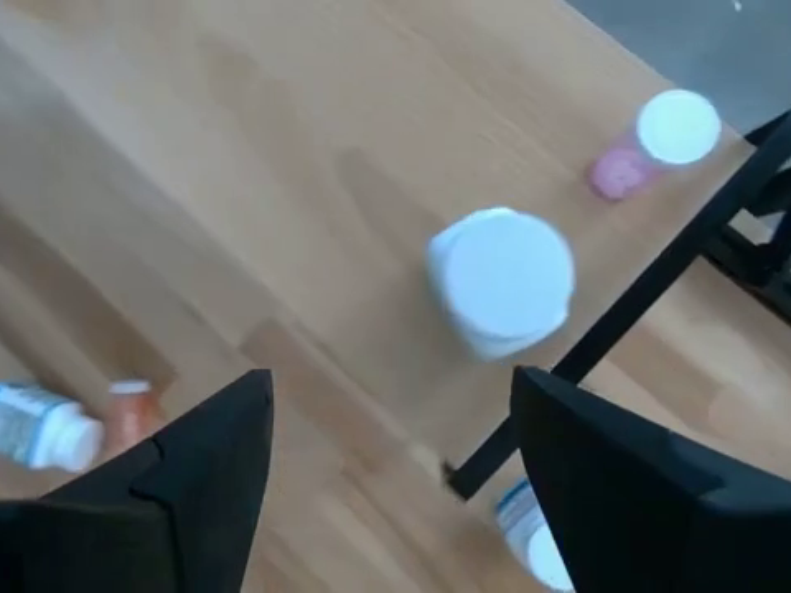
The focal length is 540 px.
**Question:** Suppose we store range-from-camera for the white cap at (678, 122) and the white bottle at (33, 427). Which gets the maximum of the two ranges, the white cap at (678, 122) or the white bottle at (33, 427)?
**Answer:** the white bottle

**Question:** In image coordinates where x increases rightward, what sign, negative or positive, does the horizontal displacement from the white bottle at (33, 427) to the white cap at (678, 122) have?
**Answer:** positive

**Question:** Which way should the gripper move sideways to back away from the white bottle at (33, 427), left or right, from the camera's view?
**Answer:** right

